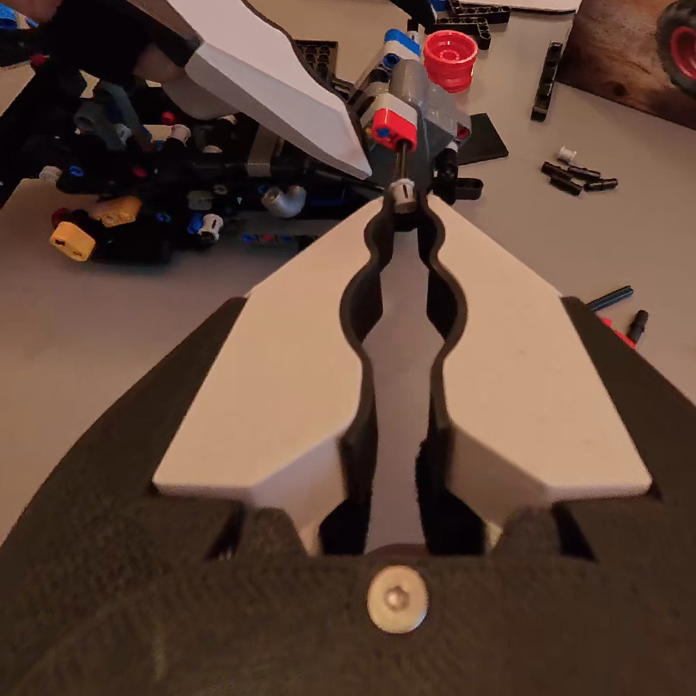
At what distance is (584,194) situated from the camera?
9.13 inches

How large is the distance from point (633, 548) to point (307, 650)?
0.04 meters

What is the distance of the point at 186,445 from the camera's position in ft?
0.24

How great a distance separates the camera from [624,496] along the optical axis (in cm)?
6.5

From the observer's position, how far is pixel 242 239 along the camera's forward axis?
22.8 cm

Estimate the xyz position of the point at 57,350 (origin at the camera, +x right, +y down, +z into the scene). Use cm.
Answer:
(-10.9, -0.4, 21.3)

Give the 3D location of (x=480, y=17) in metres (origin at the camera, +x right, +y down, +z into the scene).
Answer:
(0.084, -0.211, 0.280)

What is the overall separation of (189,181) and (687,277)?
0.707 feet

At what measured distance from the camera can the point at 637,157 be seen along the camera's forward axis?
24.1cm

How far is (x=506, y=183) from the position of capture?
0.776 feet

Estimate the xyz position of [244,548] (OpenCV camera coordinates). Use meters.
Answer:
(-0.011, 0.021, 0.065)

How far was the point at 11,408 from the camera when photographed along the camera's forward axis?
20.5cm

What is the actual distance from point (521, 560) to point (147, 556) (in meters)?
0.04

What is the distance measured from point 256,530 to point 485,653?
27mm

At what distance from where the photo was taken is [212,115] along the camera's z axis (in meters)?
0.17

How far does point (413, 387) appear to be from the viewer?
20.0 cm
